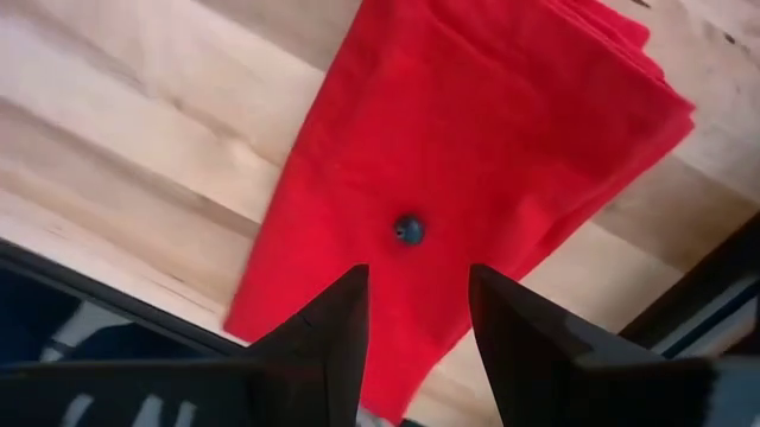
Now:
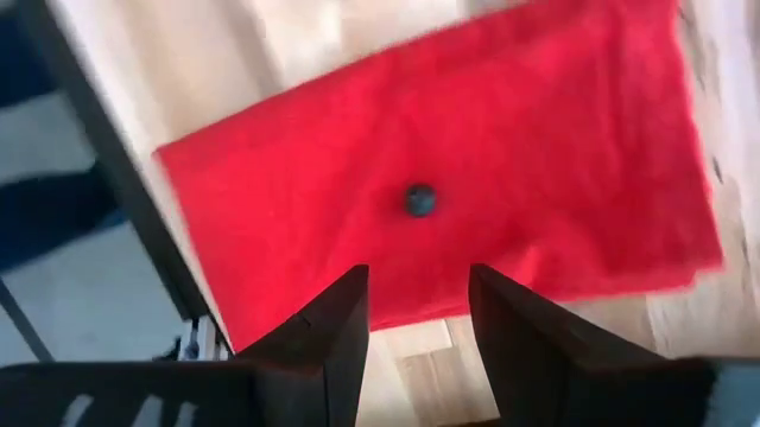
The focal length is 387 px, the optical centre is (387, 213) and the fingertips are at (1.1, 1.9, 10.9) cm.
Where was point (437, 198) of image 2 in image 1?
[422, 224]
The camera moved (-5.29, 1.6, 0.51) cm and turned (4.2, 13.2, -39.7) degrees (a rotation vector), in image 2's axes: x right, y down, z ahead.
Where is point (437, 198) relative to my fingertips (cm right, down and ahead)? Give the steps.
In image 1: (422, 224)
Lens distortion: small
Without the rotation = (422, 224) rotated by (-4.2, -13.2, 39.7) degrees = (314, 241)
Shift in x = 314 − 437 = -123 px
Pixels from centre = 314 − 387 = -73 px
Depth = (focal length × move right − pixels from centre × move ahead) ÷ shift = (387 × (-5.29) − (-73) × 0.51) ÷ (-123) = (-2047.23 − (-37.23)) ÷ (-123) = -2010 ÷ (-123) = 16.3 cm
Right of the camera = (x − centre x) × depth ÷ focal length = (437 − 387) × 16.3 ÷ 387 = 2.1 cm
Down from the camera = (y − centre y) × depth ÷ focal length = (198 − 213) × 16.3 ÷ 387 = -0.6 cm
From the fingertips = (right, down, depth) − fingertips = (2.1, -0.6, 16.3) − (1.1, 1.9, 10.9) = (1.0, -2.5, 5.4) cm
Between the fingers? no
